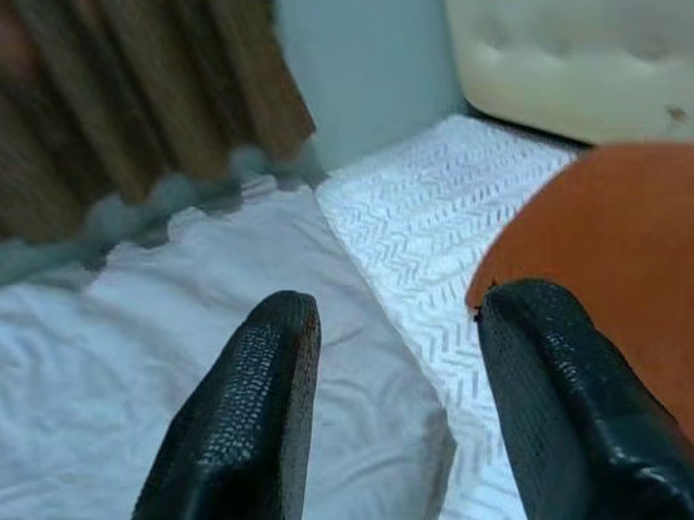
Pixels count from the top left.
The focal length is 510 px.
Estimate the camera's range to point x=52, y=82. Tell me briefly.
Somewhere near 74.4 centimetres.
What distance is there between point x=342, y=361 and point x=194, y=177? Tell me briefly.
That's roughly 47.7 centimetres.
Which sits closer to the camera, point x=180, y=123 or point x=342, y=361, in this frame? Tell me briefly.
Point x=342, y=361 is closer.
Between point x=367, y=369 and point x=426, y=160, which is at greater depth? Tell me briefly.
Point x=426, y=160, by depth.
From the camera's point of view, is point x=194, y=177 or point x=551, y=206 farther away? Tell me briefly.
Point x=194, y=177 is more distant.
